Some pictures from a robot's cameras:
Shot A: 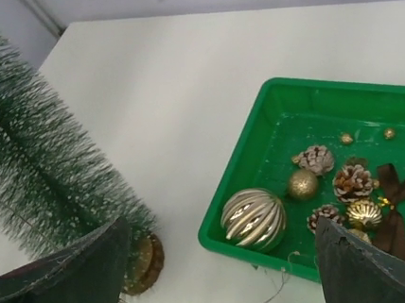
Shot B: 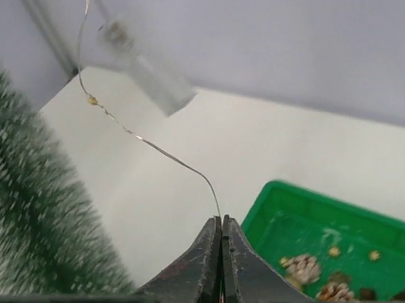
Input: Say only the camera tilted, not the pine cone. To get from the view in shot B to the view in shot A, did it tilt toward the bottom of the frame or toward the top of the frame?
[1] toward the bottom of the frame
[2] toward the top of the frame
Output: 1
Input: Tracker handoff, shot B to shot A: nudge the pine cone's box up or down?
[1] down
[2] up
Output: 2
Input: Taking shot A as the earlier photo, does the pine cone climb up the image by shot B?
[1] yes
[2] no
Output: 2
